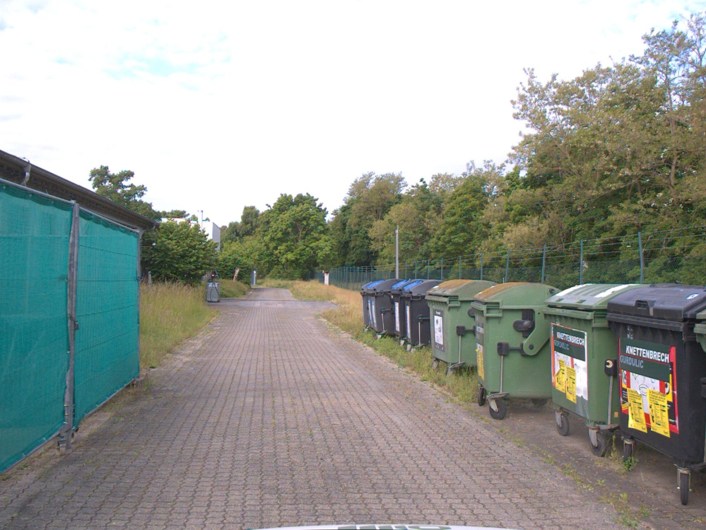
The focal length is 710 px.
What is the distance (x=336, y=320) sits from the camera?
26.8m

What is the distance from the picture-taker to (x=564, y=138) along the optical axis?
154 ft

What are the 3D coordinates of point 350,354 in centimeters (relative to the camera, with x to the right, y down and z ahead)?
(-6, 174, 1457)

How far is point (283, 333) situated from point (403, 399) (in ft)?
37.3

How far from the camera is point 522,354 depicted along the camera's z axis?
773 centimetres

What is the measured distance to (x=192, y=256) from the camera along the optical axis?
3595cm

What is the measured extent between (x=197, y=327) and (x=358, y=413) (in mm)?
13141

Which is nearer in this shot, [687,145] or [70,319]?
[70,319]

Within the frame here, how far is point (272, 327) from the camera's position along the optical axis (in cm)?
2365

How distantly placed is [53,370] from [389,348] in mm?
9747

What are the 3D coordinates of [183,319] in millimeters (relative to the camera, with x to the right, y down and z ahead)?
(-4788, 1452, 20167)

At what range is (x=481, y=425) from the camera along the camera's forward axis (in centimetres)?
722

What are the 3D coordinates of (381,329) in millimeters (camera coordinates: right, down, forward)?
(665, 1431, 16563)

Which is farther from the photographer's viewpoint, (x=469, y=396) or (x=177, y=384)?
(x=177, y=384)

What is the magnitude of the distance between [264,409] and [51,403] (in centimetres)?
280

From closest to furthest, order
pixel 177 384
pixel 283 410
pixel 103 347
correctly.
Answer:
pixel 103 347, pixel 283 410, pixel 177 384

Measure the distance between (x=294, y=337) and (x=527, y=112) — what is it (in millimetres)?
33931

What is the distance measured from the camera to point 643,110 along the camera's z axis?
37.5 m

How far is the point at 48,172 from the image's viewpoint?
19154 millimetres

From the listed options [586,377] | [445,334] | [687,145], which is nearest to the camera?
[586,377]

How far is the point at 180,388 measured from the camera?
9.40 metres

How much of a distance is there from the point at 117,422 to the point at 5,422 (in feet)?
8.45

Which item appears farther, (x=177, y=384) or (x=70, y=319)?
(x=177, y=384)
